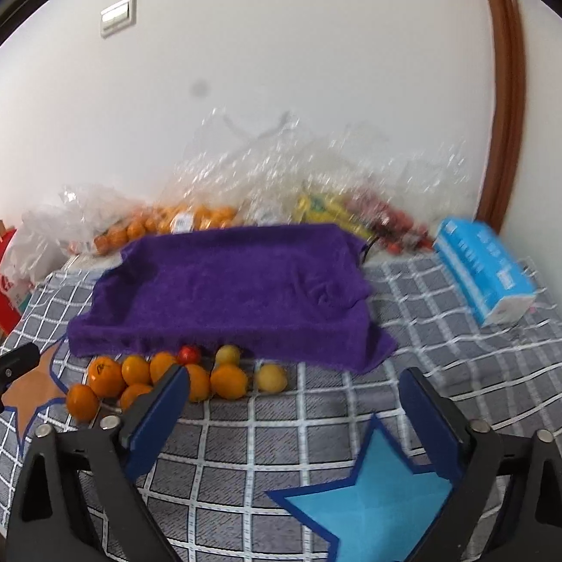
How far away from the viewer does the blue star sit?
The blue star sits about 15.6 cm away.
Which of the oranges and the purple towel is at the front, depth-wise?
That's the oranges.
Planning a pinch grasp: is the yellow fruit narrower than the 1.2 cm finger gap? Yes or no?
no
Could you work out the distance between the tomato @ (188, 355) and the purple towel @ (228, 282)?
Close to 13.3 cm.
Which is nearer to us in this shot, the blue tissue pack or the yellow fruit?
The closer one is the yellow fruit.
